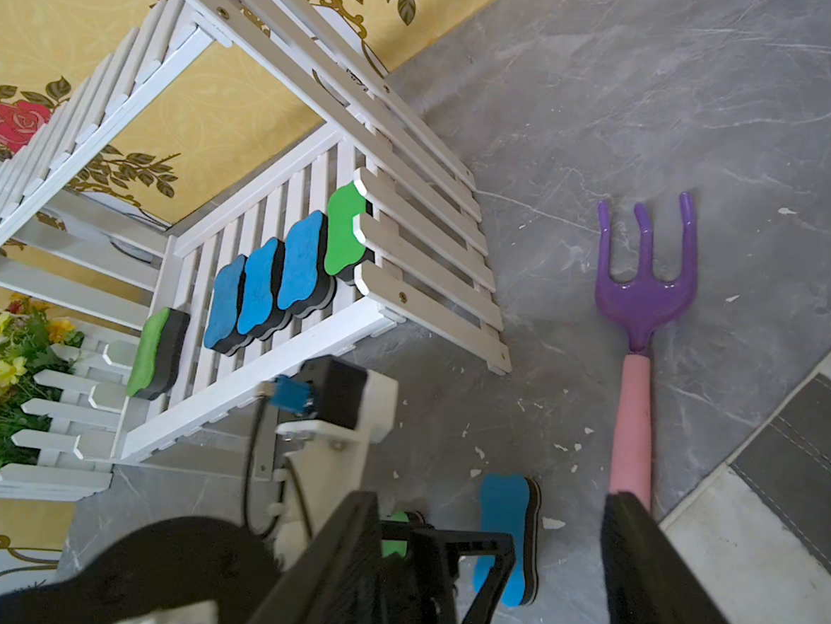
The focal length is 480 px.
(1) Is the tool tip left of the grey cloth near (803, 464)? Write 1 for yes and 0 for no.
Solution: 1
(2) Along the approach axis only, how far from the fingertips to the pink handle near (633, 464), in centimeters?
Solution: 14.5 cm
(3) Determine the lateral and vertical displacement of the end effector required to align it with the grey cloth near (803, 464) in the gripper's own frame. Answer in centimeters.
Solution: 17.5 cm to the right; 13.0 cm down
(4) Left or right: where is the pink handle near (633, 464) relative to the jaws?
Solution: right
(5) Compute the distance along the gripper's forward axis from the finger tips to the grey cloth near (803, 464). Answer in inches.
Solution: 4.8 in
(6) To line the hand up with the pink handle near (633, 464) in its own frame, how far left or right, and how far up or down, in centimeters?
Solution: 9.2 cm to the right; 15.6 cm down
